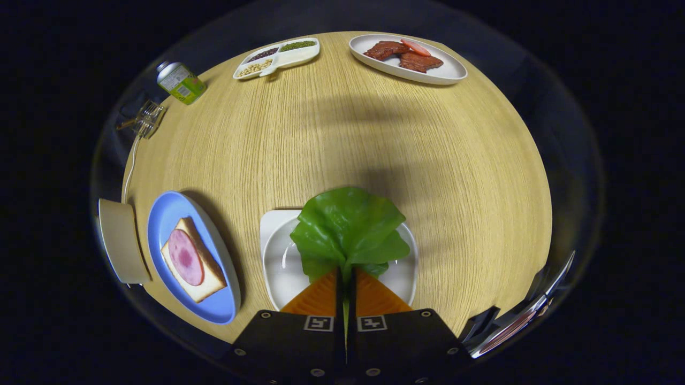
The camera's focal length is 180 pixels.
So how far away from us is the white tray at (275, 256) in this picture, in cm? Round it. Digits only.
15
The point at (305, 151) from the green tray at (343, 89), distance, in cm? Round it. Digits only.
No green tray in view.
